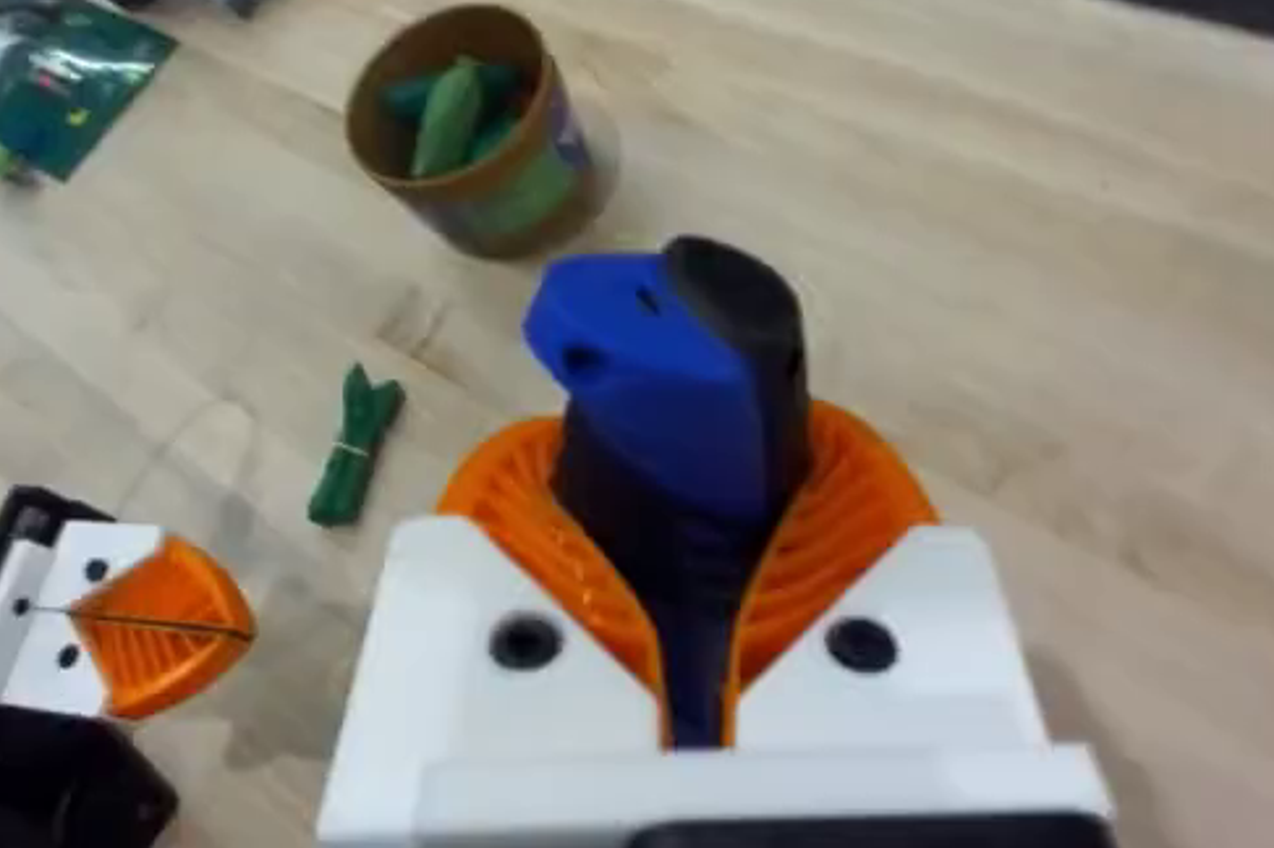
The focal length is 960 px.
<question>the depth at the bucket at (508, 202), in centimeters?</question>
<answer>59.4 centimeters</answer>
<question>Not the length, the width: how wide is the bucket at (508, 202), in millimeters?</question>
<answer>137 millimeters</answer>
